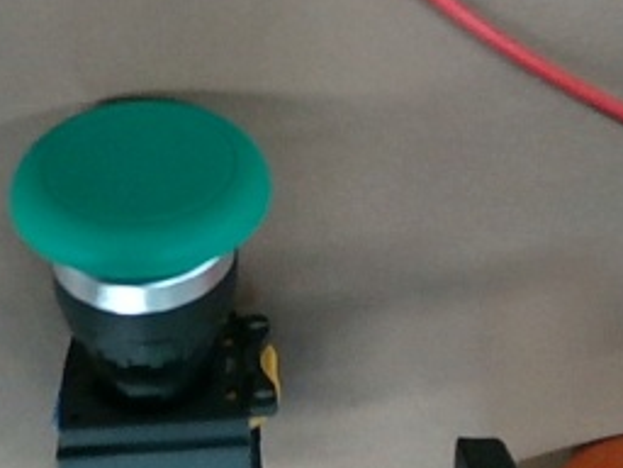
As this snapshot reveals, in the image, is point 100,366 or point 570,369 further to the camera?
point 570,369

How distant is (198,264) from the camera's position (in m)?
0.138

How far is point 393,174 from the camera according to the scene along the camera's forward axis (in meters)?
0.171

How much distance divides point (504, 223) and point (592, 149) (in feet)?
0.068

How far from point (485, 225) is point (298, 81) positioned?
4.7cm

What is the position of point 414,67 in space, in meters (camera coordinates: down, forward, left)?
(-0.028, 0.160, -0.017)

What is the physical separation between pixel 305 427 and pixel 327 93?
0.252 ft

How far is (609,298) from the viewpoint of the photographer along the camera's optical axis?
0.633 feet

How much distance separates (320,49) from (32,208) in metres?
0.054

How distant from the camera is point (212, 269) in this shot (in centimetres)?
14.4

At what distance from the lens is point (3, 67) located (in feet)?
0.496

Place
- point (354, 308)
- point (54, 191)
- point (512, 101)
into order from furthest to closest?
1. point (354, 308)
2. point (512, 101)
3. point (54, 191)

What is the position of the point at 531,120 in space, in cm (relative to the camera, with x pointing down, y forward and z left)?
(-2.0, 16.8, -3.9)

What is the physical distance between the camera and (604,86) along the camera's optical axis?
0.166 metres

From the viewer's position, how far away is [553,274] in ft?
0.616

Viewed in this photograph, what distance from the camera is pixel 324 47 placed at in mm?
156

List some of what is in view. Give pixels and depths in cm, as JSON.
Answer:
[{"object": "green button", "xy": [139, 315], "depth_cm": 14.2}]

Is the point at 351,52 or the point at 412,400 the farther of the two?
the point at 412,400
